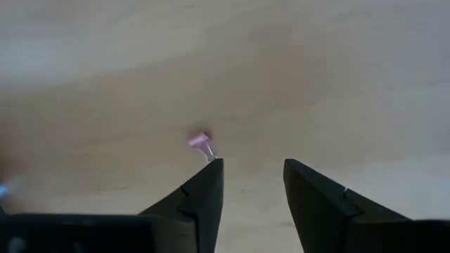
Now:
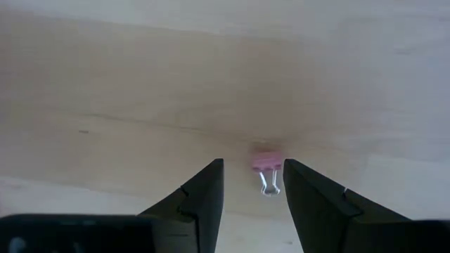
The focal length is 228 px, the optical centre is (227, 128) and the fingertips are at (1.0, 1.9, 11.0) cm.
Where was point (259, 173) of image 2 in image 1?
[197, 149]
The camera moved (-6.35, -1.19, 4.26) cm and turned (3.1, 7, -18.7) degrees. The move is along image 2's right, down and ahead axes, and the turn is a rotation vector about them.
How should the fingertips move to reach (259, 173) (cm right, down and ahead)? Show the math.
In image 1: (197, 149)
Lens distortion: small
Without the rotation = (197, 149) rotated by (-3.1, -7, 18.7) degrees = (161, 146)
Disparity in x = 161 − 259 = -98 px
Pixels from centre = 161 − 227 = -66 px
Depth = (focal length × move right − pixels from centre × move ahead) / disparity = (228 × (-6.35) − (-66) × 4.26) / (-98) = (-1447.8 − (-281.16)) / (-98) = -1166.64 / (-98) = 11.9 cm
Right of the camera = (x − centre x) × depth / focal length = (259 − 227) × 11.9 / 228 = 1.7 cm
Down from the camera = (y − centre y) × depth / focal length = (173 − 128) × 11.9 / 228 = 2.3 cm
Offset = (right, down, depth) − fingertips = (1.7, 2.3, 11.9) − (1.0, 1.9, 11.0) = (0.7, 0.4, 0.9) cm
Is that point where the fingertips would close? maybe
